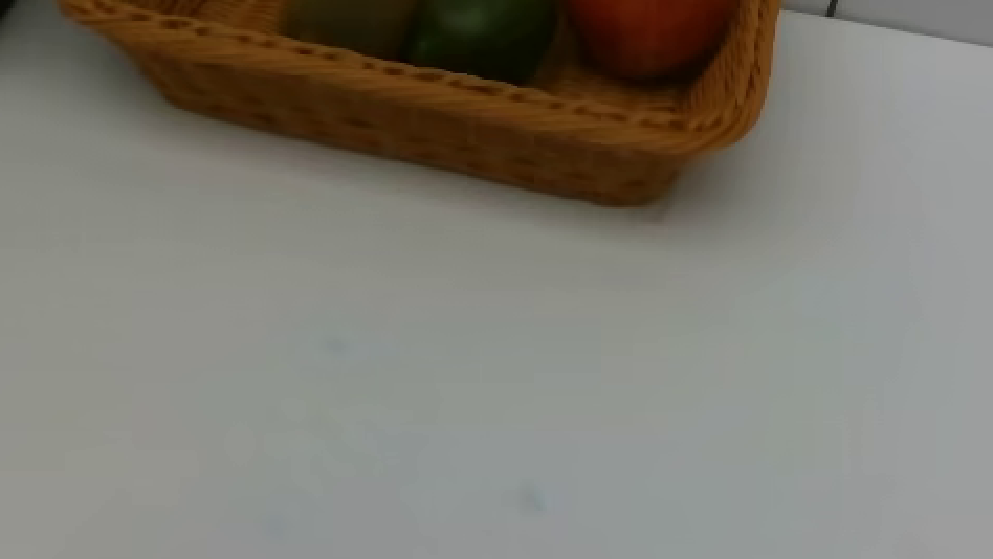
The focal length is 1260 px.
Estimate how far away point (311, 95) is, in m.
0.531
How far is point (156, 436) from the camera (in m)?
0.455
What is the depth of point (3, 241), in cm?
51.2
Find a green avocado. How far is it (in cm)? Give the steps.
Location: (484, 21)
Endpoints: (423, 0), (556, 26)
Apparent span = √((556 − 423)² + (26 − 0)²) = 136 px
Physical span ≈ 6.1 cm
Distance from the camera = focal length × physical span ÷ apparent span = 1260 × 6.1 ÷ 136 = 56.5 cm
